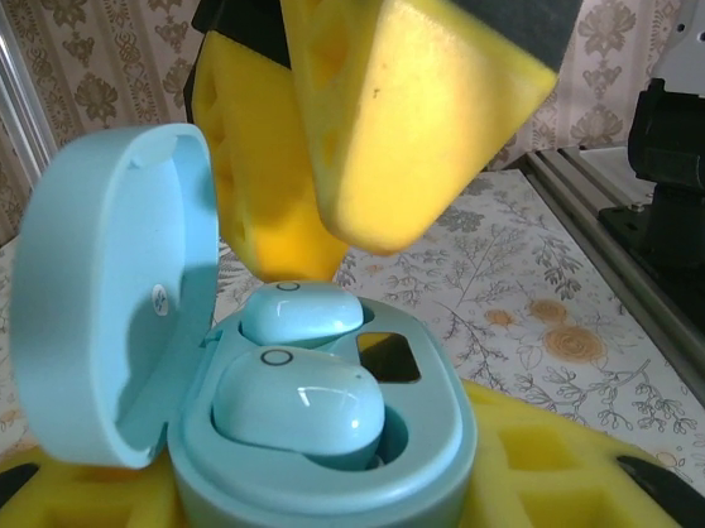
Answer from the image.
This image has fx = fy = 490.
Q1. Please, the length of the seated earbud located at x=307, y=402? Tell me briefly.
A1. 0.8 inches, roughly.

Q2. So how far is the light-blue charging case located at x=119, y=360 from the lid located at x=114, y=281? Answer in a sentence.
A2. It comes to 0.4 inches.

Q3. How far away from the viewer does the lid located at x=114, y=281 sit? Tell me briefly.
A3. Roughly 2.4 inches from the viewpoint.

